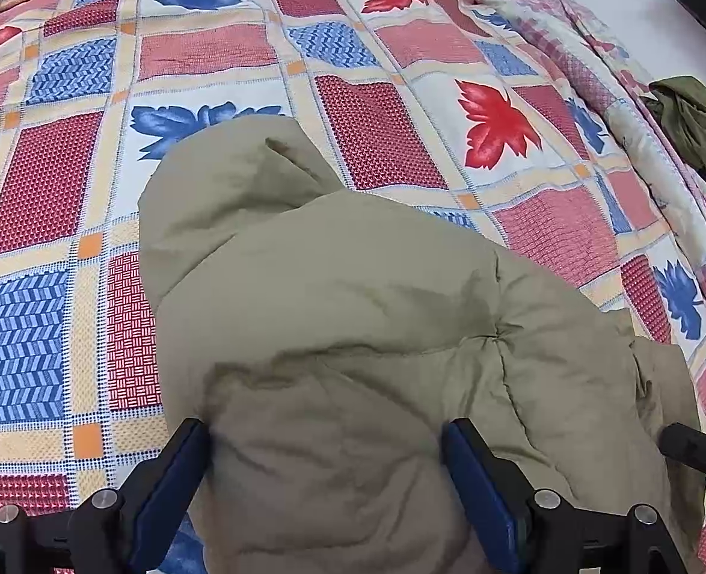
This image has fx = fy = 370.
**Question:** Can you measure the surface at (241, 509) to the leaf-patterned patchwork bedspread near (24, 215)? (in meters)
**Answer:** Roughly 0.274 m.

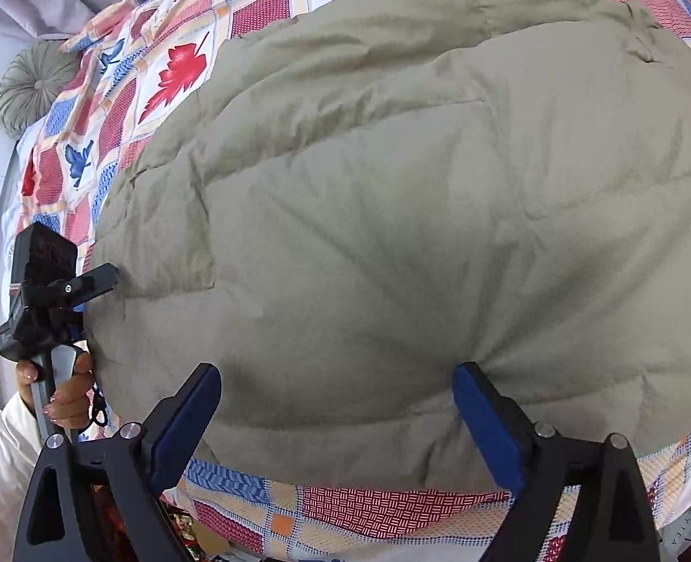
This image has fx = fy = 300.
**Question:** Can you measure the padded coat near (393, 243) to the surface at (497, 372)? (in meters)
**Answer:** Roughly 0.063 m.

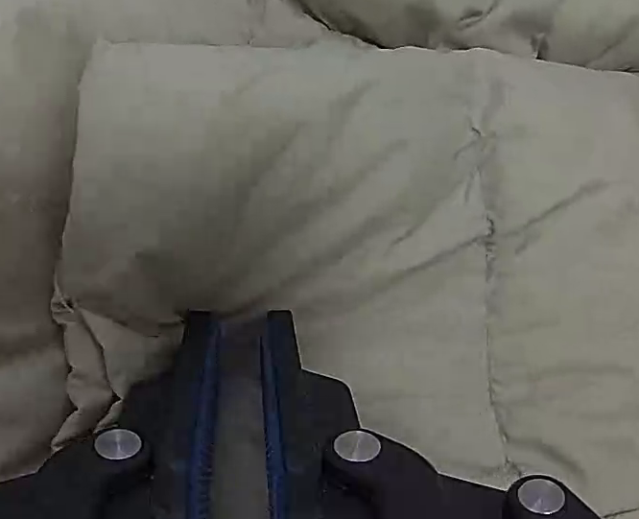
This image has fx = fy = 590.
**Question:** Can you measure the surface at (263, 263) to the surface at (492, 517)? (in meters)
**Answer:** Roughly 0.066 m.

